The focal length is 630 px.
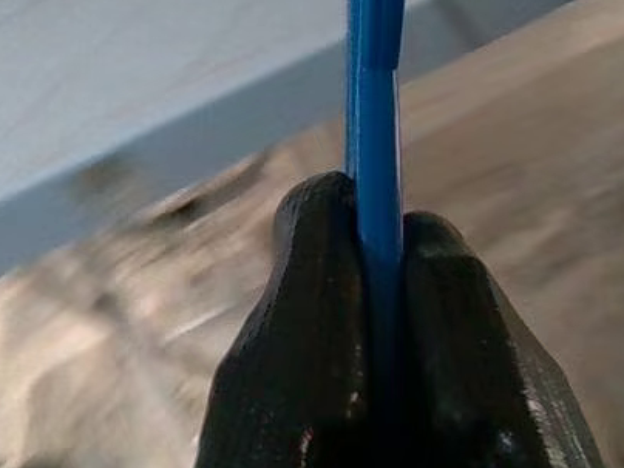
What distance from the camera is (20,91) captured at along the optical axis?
0.435 meters

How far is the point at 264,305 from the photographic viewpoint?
7.2cm

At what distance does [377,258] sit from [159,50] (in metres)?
0.371

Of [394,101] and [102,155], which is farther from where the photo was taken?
[102,155]

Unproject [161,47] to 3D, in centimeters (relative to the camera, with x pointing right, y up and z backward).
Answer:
(-10.0, 12.5, -41.3)

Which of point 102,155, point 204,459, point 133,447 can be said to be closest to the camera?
point 204,459

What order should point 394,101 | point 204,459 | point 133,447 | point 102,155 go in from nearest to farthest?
point 204,459
point 394,101
point 102,155
point 133,447

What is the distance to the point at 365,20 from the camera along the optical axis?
0.274ft

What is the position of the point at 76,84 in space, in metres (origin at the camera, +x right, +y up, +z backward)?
(-0.156, 0.099, -0.411)

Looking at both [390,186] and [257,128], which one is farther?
[257,128]

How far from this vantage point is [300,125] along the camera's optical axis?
36.6cm

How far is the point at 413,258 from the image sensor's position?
0.077 metres

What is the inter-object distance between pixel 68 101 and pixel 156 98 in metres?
0.074

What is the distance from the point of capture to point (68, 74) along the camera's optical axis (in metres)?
0.427

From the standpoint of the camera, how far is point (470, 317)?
67 mm

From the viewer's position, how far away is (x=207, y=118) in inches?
13.59

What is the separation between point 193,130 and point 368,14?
0.902 ft

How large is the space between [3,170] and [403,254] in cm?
32.8

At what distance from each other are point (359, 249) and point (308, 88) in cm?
28.8

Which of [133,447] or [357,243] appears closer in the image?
[357,243]

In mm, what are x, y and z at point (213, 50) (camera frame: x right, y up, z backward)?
(-60, 113, -382)

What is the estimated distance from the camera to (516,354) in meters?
0.065

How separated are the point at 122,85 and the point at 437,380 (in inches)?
14.30
